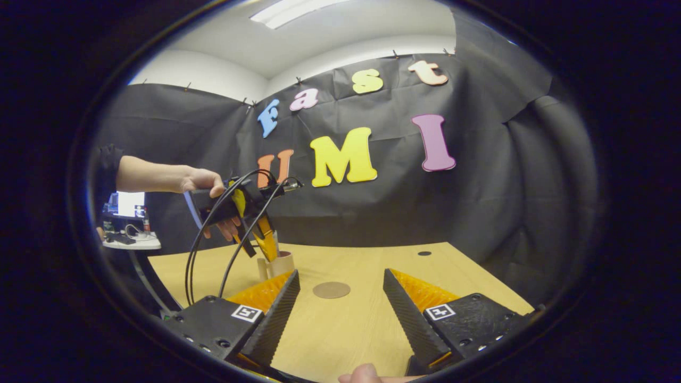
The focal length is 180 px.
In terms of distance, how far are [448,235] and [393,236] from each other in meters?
0.248

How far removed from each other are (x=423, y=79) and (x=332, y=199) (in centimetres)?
94.2

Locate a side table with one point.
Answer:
[130,244]

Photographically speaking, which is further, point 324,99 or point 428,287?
point 324,99

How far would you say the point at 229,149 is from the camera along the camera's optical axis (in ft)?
3.951

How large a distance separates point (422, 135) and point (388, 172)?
253 mm

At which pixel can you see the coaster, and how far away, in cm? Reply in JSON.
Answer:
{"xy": [331, 290], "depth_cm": 36.3}

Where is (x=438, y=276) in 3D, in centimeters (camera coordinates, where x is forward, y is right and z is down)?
(35.4, 25.8, 24.2)

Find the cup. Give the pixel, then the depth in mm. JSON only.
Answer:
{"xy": [280, 264], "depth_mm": 376}

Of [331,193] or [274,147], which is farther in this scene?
[274,147]

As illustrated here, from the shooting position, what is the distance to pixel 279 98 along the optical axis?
114.0 cm

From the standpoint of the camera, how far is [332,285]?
394 mm

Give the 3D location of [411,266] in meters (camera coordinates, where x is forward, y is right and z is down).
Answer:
(0.465, 0.219, 0.250)

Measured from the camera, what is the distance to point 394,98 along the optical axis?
754 mm

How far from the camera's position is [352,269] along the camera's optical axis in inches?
19.69

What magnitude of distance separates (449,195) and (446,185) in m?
0.047

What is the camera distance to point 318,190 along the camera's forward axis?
0.853 metres

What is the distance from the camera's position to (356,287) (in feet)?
1.217

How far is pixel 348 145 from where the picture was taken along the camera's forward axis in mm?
826

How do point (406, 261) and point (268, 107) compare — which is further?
point (268, 107)
